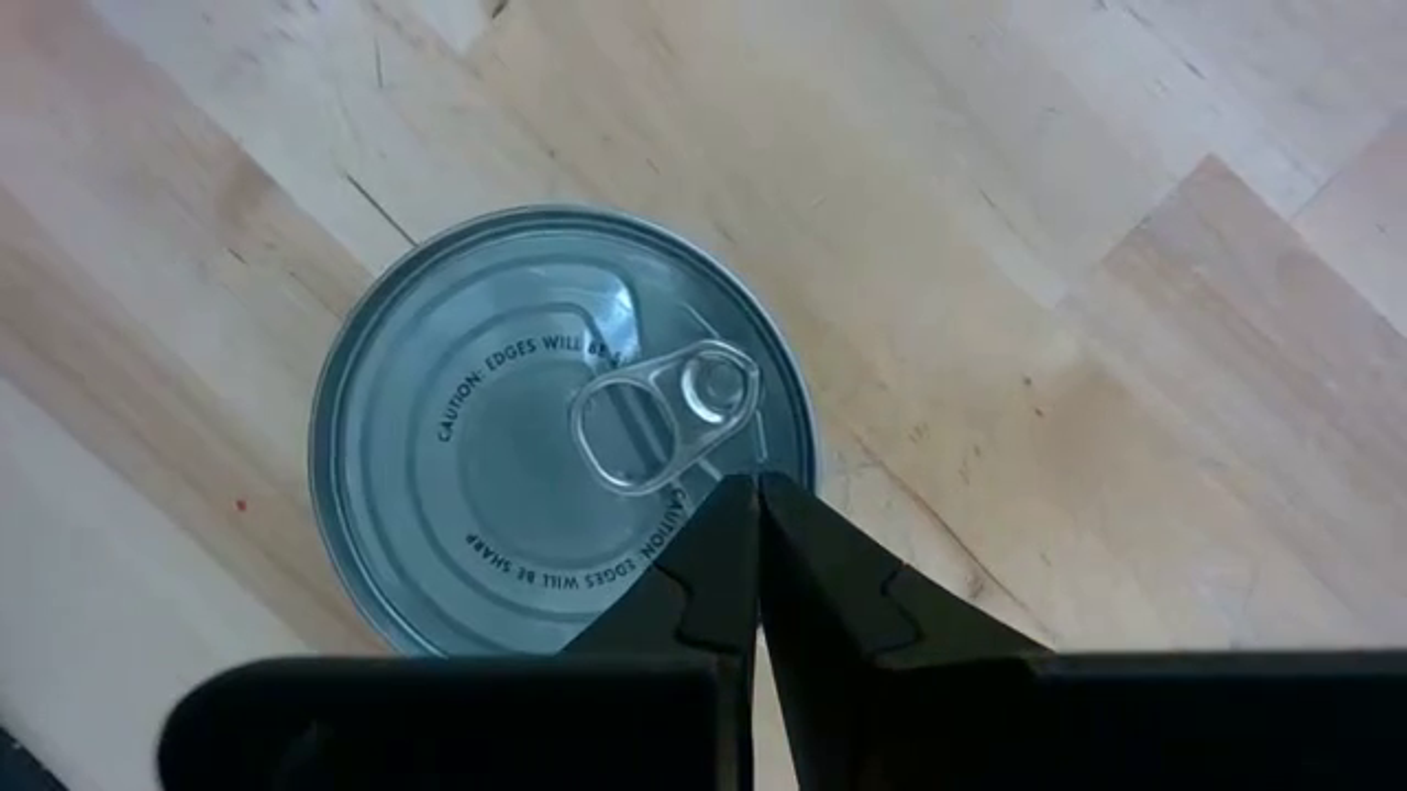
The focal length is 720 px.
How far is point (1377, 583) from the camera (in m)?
0.141
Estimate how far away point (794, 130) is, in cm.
14.2
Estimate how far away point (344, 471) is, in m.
0.122
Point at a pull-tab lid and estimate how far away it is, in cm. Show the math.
Pixel: (559, 376)
Edges: (330, 548), (740, 287)
Size in the image = √((740 − 330)² + (548 − 287)²) = 486 px
Real size ≈ 8.4 cm
Distance from the camera = focal length × real size / size in the image = 720 × 8.4 / 486 = 12.4 cm
